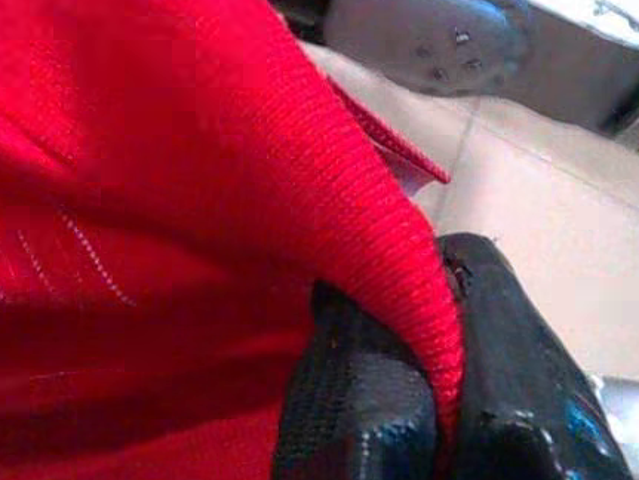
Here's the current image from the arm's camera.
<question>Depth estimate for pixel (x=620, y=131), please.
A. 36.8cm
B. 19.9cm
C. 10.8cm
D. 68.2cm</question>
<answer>B.</answer>
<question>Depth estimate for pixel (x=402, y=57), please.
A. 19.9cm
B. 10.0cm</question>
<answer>A.</answer>
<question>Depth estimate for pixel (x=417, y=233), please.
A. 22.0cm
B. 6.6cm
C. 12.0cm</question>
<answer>B.</answer>
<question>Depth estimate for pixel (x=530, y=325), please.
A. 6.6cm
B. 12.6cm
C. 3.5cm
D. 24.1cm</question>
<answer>A.</answer>
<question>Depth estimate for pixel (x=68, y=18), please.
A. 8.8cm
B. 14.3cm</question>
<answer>A.</answer>
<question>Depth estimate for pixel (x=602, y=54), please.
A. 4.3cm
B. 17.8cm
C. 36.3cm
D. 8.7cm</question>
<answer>B.</answer>
